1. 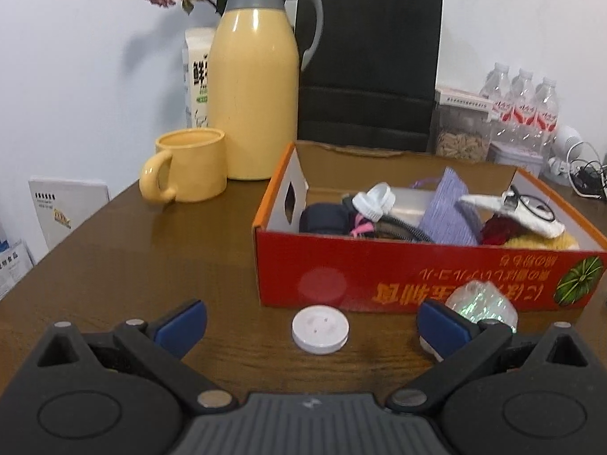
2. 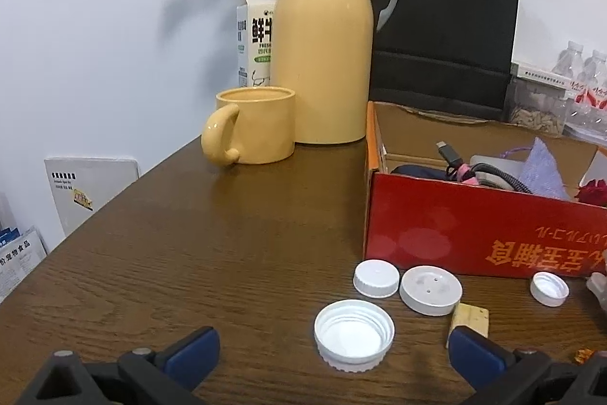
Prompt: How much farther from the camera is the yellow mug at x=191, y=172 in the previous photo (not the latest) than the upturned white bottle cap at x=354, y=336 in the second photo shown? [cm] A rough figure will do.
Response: 22cm

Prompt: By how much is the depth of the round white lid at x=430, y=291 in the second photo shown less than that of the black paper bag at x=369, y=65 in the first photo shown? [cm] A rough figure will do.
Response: 31cm

